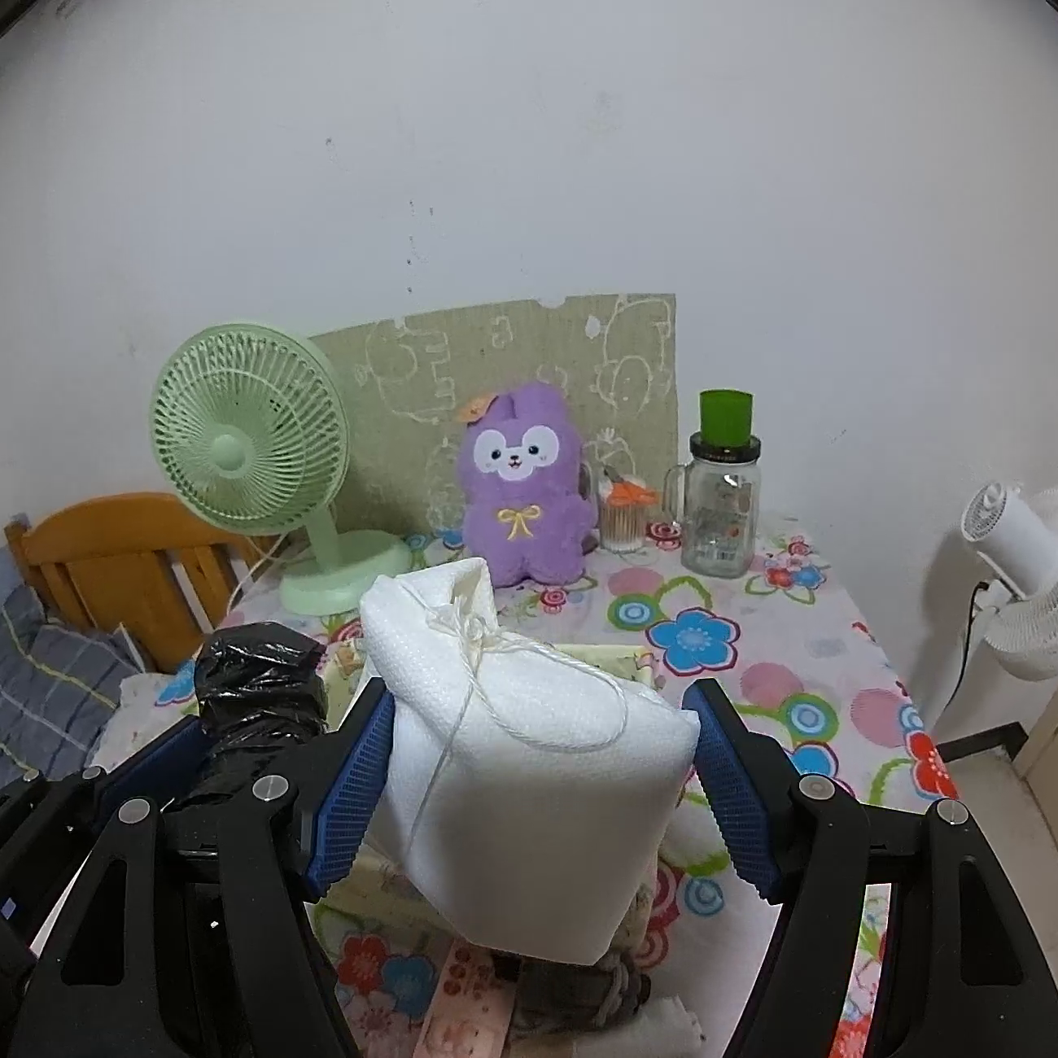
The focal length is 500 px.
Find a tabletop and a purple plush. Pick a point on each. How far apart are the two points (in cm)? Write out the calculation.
Tabletop: at (808, 652), depth ≈ 38.6 cm
Purple plush: at (519, 488), depth ≈ 49.9 cm
Difference in the image plane ≈ 29.5 cm
Depth difference = 49.9 − 38.6 = 11.3 cm
Distance = √(difference in the image plane² + depth difference²) = √(29.5² + 11.3²) = 31.6 cm
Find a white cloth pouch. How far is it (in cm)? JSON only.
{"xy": [539, 774], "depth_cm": 8.8}
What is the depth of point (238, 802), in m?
0.07
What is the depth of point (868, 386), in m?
0.51
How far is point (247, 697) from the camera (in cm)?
13.7
